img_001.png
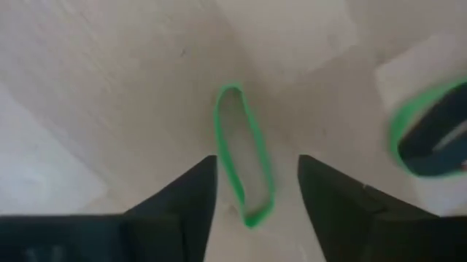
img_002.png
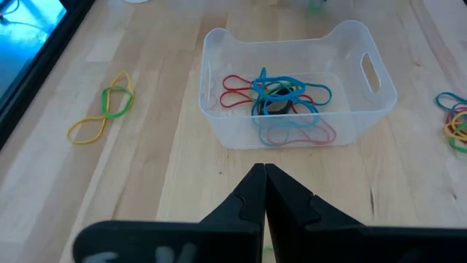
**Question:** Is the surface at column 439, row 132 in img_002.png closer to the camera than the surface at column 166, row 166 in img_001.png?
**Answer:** No

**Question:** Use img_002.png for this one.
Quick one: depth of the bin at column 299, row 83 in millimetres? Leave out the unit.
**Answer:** 311

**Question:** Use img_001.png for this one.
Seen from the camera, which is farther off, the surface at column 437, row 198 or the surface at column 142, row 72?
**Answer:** surface at column 437, row 198

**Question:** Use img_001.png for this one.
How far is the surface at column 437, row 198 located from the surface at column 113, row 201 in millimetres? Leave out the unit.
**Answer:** 186

